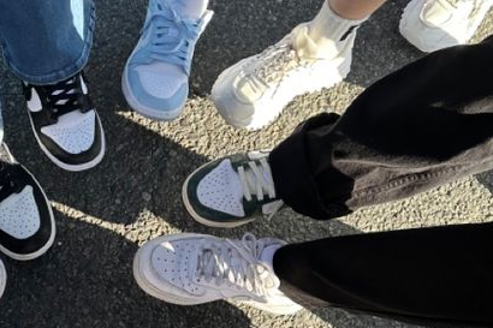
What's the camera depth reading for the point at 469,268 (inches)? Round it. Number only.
33
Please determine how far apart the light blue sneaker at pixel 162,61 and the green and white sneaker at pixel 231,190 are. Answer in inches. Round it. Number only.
8
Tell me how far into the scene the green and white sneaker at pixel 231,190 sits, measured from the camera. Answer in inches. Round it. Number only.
44
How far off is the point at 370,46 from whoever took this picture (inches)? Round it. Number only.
49
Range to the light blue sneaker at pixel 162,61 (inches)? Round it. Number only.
45
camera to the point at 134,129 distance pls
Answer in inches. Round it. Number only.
47
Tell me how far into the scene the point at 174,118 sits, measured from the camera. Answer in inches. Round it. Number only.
46
